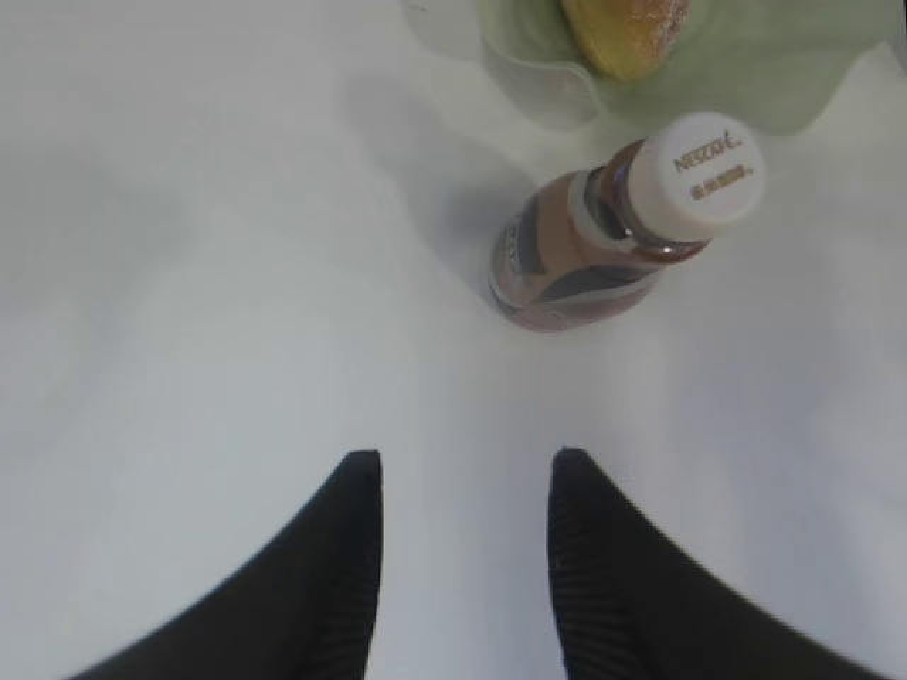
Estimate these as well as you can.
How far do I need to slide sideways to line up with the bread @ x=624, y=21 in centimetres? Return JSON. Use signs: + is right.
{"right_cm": 7.1}
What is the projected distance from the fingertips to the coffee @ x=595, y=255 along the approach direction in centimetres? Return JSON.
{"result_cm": 11.9}
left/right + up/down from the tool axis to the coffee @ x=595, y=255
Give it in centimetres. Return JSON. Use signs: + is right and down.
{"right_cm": 4.3, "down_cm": -1.0}
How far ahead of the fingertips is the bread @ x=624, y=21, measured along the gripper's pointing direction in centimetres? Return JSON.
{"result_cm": 23.4}
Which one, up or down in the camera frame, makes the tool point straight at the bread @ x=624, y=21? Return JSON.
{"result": "up"}
